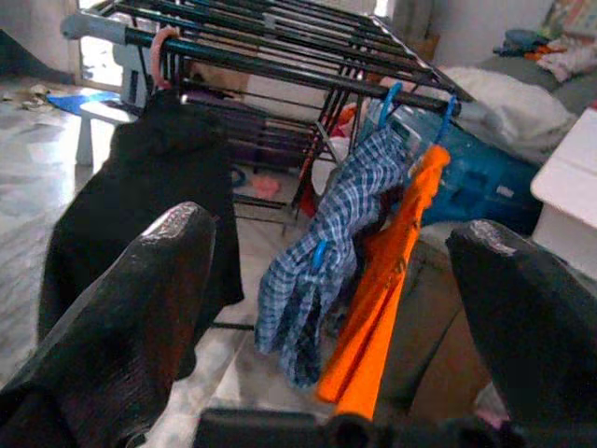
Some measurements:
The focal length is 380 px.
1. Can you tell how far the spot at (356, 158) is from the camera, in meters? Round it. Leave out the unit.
0.47
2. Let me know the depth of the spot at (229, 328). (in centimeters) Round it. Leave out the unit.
105
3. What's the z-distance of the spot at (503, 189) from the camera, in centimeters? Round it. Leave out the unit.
81
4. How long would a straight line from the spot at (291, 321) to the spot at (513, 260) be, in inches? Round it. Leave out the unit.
17
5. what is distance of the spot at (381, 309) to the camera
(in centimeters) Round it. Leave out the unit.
44
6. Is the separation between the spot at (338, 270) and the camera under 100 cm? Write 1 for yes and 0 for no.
1
